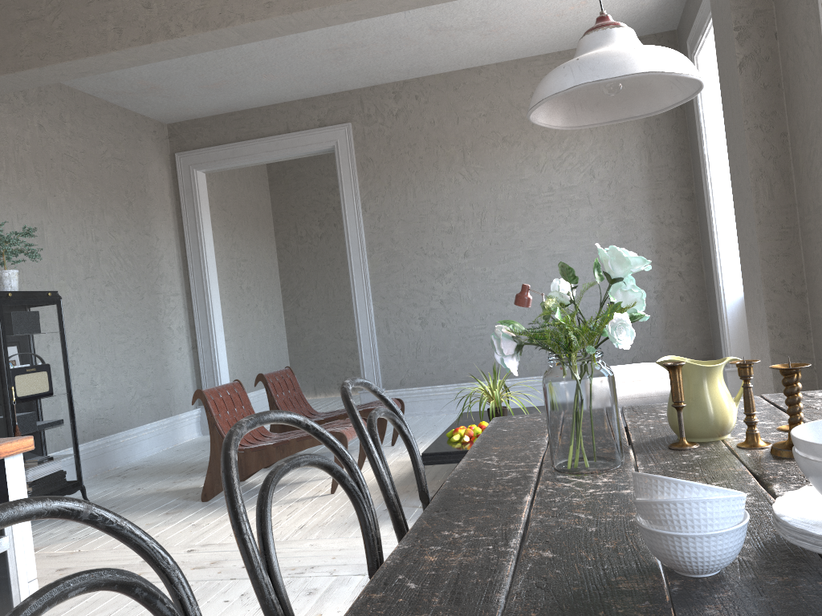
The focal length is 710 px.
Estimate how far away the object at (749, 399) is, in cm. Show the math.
Endpoints: (751, 359), (754, 449)
Real span ≈ 17.0 cm
Span in the image = √((754 - 751)² + (449 - 359)²) = 90 px
Depth = focal length · real span / span in the image = 710 · 17.0 / 90 = 134.1 cm
